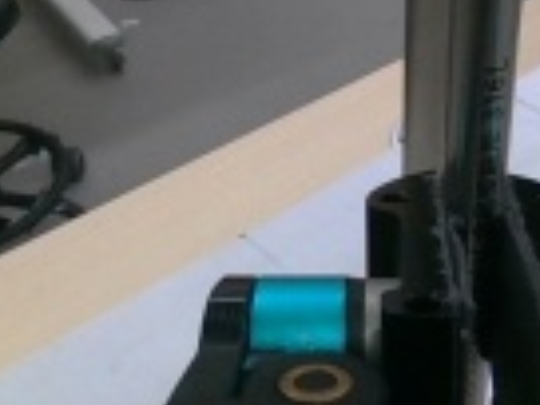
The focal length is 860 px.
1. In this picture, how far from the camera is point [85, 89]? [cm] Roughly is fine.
Approximately 180 centimeters
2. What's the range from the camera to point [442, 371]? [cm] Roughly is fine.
Approximately 8 centimeters
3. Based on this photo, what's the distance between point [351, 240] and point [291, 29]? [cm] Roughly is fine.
Approximately 153 centimeters
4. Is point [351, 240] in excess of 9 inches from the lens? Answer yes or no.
Yes
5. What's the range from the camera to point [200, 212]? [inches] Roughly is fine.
Approximately 19 inches
